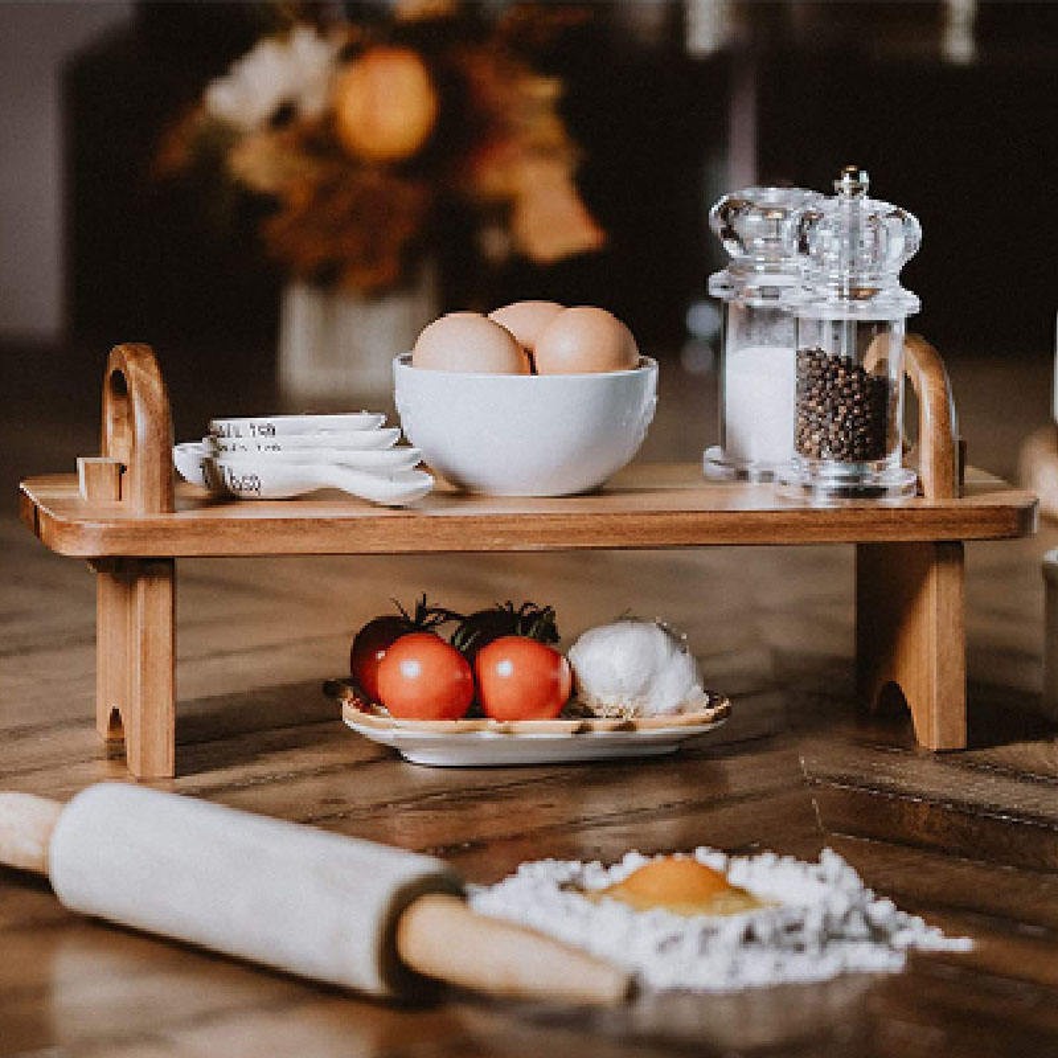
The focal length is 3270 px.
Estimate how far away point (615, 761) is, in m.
1.566
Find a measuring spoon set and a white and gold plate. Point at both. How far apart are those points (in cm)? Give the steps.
Measuring spoon set: pixel (306, 459), depth ≈ 153.4 cm
White and gold plate: pixel (525, 733), depth ≈ 151.7 cm
Gap across the image ≈ 16.4 cm
Depth gap = 153.4 − 151.7 = 1.7 cm
Total distance = √(gap across the image² + depth gap²) = √(16.4² + 1.7²) = 16.5 cm
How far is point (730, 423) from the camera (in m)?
1.622
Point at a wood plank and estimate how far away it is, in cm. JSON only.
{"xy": [515, 519], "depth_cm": 150.5}
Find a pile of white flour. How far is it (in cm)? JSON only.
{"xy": [720, 946], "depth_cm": 126.1}
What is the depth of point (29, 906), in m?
1.349
